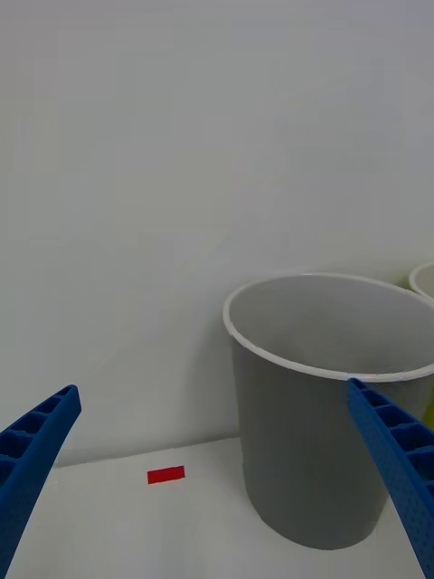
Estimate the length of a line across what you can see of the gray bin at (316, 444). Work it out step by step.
True size ≈ 28.8 cm
Edges: (328, 274), (328, 549)
Apparent size = 549 − 274 = 275 px
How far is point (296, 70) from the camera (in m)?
0.35
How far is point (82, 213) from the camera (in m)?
0.36
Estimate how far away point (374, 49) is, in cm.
36.1
